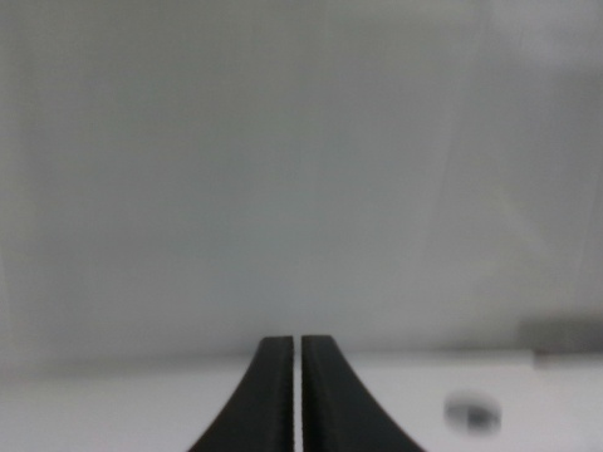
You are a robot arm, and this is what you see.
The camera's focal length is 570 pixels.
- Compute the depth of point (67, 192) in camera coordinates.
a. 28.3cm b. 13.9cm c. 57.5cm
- c.
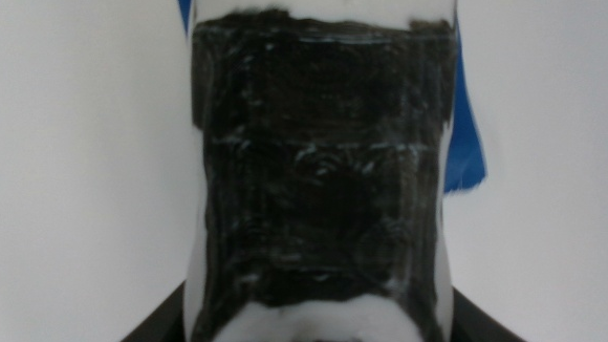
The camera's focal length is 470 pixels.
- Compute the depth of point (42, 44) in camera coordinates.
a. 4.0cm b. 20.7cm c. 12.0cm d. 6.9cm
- b.
